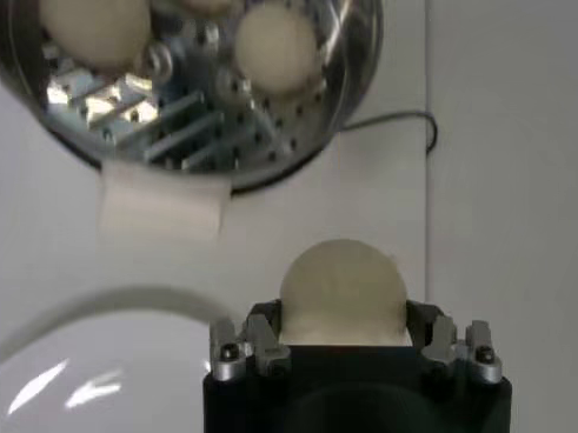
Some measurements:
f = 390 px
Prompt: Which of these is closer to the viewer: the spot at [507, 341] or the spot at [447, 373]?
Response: spot at [447, 373]

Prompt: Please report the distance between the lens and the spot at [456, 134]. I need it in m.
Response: 0.571

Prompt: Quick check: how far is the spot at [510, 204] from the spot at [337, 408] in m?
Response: 0.563

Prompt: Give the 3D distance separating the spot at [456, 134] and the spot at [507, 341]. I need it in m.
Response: 0.320

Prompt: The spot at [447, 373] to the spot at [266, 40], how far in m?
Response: 0.290

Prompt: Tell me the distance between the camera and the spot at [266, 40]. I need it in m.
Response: 0.328

